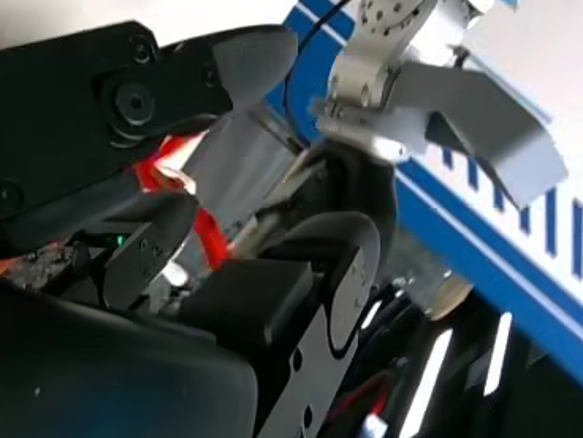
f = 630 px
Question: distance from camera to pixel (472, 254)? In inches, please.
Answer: around 43.1 inches

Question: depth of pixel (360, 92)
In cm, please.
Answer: around 36.6 centimeters

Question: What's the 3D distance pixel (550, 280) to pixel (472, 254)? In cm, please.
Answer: around 13.1 centimeters

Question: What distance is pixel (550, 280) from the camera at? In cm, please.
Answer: around 102.2 centimeters

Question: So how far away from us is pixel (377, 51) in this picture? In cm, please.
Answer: around 36.1 centimeters

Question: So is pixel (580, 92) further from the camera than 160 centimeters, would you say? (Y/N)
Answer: N

